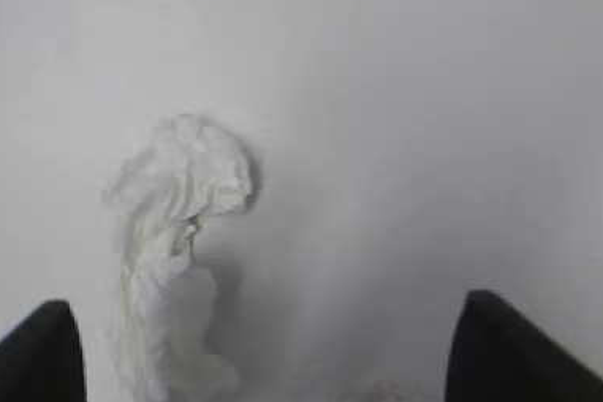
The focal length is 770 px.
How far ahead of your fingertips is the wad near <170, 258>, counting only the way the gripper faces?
Approx. 0.074 metres.
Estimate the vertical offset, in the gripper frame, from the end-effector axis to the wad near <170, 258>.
Down by 0.022 metres.
